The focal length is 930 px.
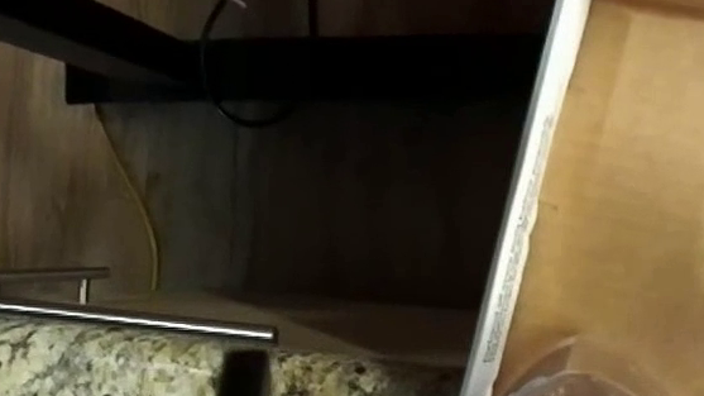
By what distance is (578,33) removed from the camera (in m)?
0.346

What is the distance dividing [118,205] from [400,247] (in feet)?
1.407

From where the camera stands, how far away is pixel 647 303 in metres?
0.344

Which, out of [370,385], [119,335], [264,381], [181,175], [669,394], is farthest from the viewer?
[181,175]

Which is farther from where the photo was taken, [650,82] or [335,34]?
[335,34]

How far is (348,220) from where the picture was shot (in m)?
1.275

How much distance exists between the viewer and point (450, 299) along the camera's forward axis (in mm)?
1231

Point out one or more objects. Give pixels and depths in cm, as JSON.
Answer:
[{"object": "shallow cardboard tray", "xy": [655, 198], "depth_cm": 34.6}]

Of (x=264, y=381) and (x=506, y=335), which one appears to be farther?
(x=506, y=335)

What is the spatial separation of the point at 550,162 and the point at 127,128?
1.097 meters

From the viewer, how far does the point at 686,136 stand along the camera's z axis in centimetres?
34.4

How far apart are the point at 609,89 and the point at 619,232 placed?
53 millimetres

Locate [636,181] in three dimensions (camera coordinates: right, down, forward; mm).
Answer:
(106, -6, 348)

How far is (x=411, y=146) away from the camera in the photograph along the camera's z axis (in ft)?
4.120

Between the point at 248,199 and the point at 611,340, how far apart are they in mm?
1001

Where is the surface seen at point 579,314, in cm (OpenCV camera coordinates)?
(8.7, 4.4, 35.0)

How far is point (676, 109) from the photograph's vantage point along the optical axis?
34.6 cm

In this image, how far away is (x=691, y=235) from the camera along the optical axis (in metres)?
0.342
